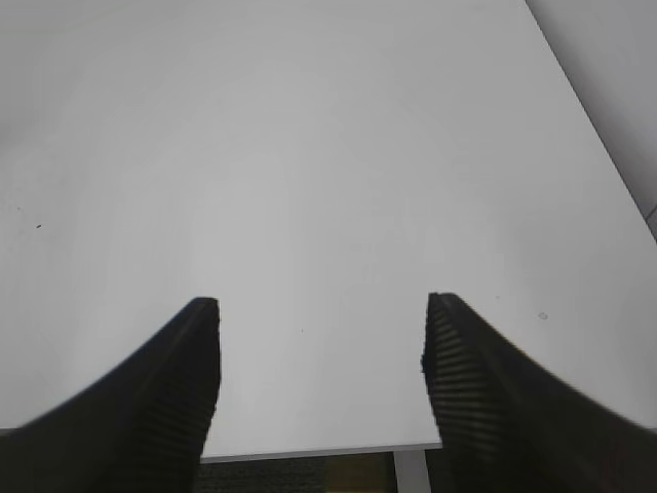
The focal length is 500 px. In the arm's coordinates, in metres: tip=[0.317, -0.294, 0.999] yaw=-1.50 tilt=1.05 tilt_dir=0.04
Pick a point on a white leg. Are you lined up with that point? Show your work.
White leg: at (411, 472)
Spot straight below the gripper: below the image
Gap right in the image ≈ 0.087 m
Gap up in the image ≈ 0.026 m
Image right, in the arm's axes = (cos(yaw), sin(yaw)) = (cos(-1.50), sin(-1.50)) = (0.071, -0.997)
Image up, in the arm's axes = (-sin(yaw), cos(yaw)) = (0.997, 0.071)
Move = gap right × image right + gap up × image up = 0.087 × (0.071, -0.997) + 0.026 × (0.997, 0.071) = (0.032, -0.085) m
New position = tip + move = (0.317, -0.294) + (0.032, -0.085) = (0.349, -0.379) m
Distance to move = √(0.032² + (-0.085)²) = 0.091 m
Lined up (within 0.02 m)? 0.091 ≥ 0.02, so no
